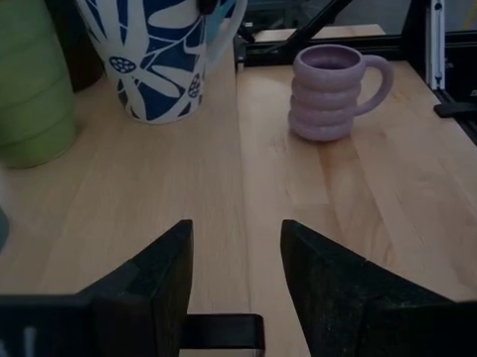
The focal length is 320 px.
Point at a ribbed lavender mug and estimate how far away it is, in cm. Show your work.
Pixel: (315, 127)
Edges: (336, 138), (345, 46)
Size in pixels = √((345 - 336)² + (138 - 46)²) = 92 px
Physical size ≈ 11.6 cm
Depth = focal length · physical size / size in pixels = 320 · 11.6 / 92 = 40.3 cm
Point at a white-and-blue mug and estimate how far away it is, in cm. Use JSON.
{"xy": [147, 33], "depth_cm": 19.7}
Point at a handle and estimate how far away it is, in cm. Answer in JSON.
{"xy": [375, 60], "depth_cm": 39.9}
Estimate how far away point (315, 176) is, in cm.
40.1
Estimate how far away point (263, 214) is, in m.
0.363
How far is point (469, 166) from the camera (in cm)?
39.1
